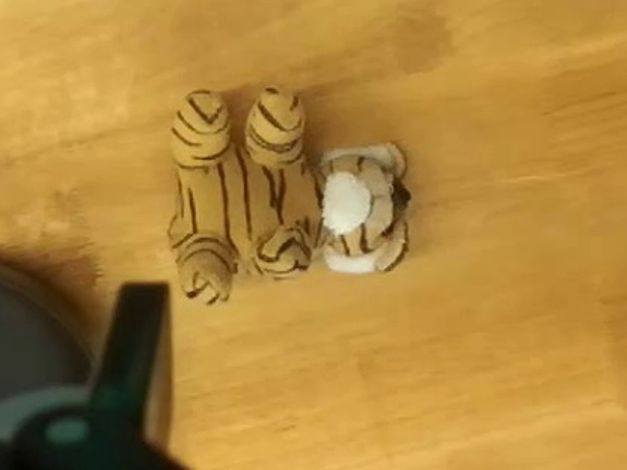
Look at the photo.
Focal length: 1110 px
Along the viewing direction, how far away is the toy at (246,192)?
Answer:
Approx. 0.583 meters
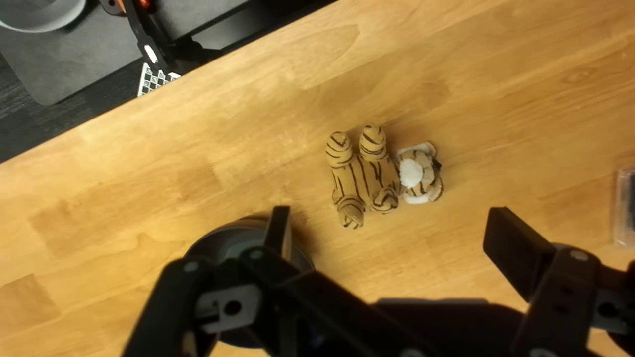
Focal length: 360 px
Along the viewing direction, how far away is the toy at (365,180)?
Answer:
Approx. 0.424 meters
